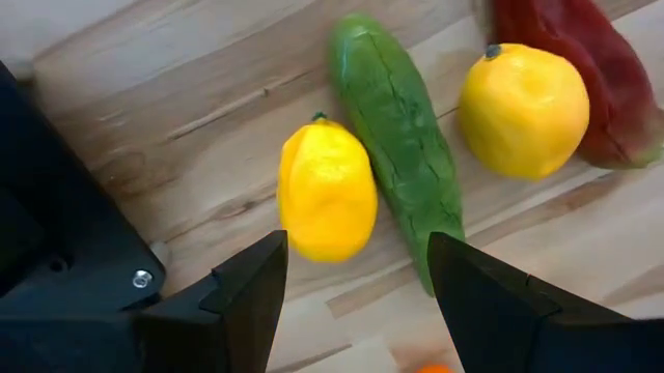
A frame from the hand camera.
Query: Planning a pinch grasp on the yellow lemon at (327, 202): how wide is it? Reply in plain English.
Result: 4.5 cm or so.
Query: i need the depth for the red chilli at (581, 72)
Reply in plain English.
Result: Depth: 15.0 cm.
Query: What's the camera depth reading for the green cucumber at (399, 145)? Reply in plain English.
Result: Depth: 14.8 cm.
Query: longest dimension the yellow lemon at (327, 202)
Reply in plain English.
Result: 6.7 cm.
